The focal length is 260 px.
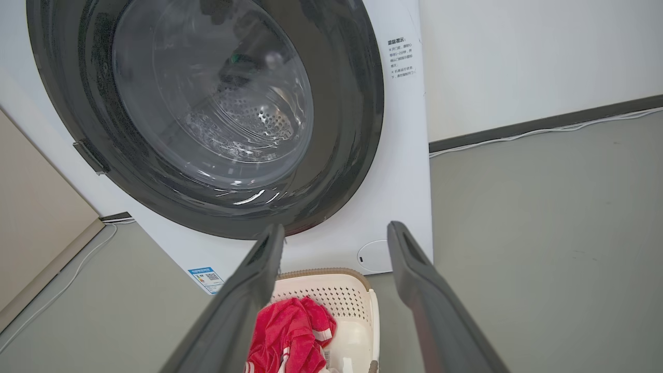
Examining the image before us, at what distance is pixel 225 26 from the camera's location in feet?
1.217

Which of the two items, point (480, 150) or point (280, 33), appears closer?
point (280, 33)

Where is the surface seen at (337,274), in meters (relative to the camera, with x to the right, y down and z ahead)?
(0.012, 0.138, 0.517)

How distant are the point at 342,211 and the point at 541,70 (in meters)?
0.853

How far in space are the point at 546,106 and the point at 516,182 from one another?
1.154ft

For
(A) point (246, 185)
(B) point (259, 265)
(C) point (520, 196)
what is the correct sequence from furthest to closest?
(C) point (520, 196) → (A) point (246, 185) → (B) point (259, 265)

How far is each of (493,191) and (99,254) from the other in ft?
5.534

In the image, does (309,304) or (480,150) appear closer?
(309,304)

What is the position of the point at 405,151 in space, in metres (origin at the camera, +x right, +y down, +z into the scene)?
(0.127, -0.096, 0.444)

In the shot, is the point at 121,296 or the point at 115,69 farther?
the point at 121,296

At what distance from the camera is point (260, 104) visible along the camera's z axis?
456mm

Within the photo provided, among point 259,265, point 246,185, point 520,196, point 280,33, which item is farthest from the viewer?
point 520,196

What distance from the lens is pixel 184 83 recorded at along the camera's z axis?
1.432 feet

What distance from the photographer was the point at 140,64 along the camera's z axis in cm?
39.8

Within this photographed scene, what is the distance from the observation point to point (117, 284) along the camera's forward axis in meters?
0.962

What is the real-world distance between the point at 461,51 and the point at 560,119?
0.468 meters

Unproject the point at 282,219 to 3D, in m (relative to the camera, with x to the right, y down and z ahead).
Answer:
(-0.097, 0.025, 0.500)

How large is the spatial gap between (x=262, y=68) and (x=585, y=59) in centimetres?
104.0

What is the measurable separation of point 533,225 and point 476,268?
0.203m

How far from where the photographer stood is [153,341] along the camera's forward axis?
698mm

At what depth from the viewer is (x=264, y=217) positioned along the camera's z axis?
0.504m

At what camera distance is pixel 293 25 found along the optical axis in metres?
0.328

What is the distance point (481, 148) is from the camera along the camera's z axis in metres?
0.966
